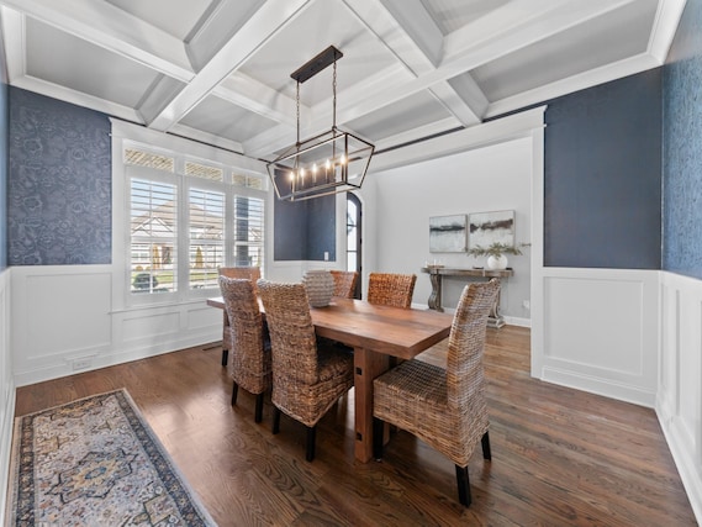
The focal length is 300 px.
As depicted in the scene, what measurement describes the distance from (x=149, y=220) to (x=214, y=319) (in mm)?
1443

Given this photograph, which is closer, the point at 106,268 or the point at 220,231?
the point at 106,268

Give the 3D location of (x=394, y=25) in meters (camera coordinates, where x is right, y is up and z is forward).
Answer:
(0.27, 1.47, 1.88)

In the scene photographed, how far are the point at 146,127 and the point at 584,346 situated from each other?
4.91m

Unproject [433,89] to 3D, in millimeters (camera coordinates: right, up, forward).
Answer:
(703, 1484, 2588)

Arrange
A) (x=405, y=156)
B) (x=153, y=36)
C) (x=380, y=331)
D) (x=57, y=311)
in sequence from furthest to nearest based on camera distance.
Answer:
(x=405, y=156), (x=57, y=311), (x=153, y=36), (x=380, y=331)

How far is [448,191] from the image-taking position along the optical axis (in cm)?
592

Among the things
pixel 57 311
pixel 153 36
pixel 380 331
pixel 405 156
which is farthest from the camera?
pixel 405 156

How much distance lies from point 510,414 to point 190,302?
142 inches

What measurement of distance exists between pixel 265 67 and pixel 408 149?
6.20ft

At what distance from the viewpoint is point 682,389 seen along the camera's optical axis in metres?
1.76

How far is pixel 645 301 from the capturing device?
2.37 metres

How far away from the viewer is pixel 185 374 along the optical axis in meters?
2.94

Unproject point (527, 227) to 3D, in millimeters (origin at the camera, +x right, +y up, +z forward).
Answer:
(2919, 594, 5032)

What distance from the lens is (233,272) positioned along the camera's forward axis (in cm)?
353

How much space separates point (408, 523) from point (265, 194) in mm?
4186

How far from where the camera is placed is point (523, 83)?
9.02ft

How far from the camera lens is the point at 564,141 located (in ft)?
8.90

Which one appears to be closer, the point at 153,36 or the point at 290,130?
the point at 153,36

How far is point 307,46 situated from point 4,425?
125 inches

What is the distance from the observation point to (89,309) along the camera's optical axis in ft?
10.0

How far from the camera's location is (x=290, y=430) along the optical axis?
2.05 m

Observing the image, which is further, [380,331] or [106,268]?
[106,268]
